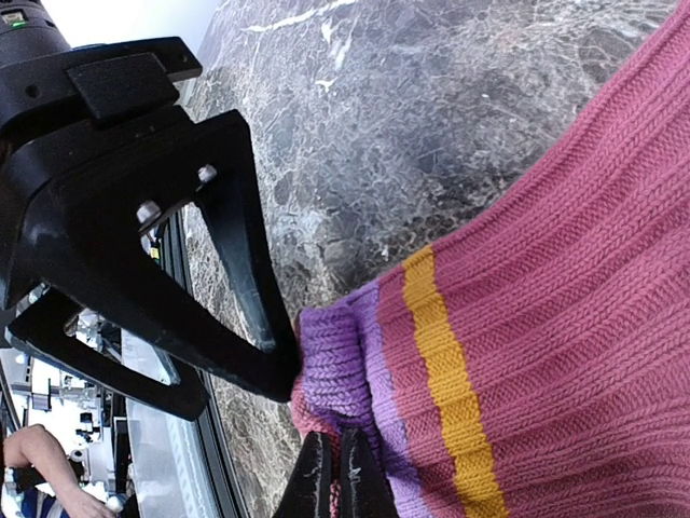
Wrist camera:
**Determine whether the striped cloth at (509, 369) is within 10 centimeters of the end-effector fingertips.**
yes

